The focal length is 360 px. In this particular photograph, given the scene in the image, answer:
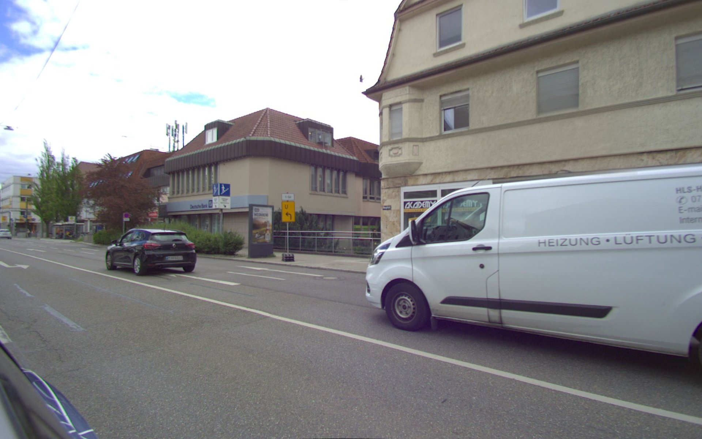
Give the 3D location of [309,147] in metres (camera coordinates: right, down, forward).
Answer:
(-3.10, -5.94, 31.49)

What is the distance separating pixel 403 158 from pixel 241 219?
18871 millimetres

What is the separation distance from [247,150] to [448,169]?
1814 centimetres

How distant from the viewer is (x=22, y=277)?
11.4 m

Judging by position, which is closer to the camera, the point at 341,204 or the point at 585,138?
the point at 585,138

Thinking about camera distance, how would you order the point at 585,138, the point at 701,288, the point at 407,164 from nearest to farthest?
1. the point at 701,288
2. the point at 585,138
3. the point at 407,164

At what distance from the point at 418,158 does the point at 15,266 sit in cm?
1672

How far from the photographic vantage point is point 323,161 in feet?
104

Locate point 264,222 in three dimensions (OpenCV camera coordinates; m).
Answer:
(-4.06, 0.22, 18.21)

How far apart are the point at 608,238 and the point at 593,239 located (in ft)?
0.40

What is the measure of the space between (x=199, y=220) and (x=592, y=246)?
34709 mm

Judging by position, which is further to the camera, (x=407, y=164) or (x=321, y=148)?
(x=321, y=148)

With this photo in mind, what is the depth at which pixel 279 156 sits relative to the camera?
92.6ft

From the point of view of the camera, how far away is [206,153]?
102 ft

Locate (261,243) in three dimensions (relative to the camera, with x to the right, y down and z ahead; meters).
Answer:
(-4.15, 1.24, 18.10)

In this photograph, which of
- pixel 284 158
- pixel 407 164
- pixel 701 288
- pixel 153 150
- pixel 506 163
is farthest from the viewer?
pixel 153 150

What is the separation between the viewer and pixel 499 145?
12367 millimetres

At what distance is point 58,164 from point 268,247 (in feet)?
215

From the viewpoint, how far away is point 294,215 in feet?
53.5

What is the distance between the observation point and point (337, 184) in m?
34.5

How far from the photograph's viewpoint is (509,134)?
40.0ft

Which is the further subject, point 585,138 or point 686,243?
point 585,138

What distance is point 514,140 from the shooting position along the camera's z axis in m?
12.0
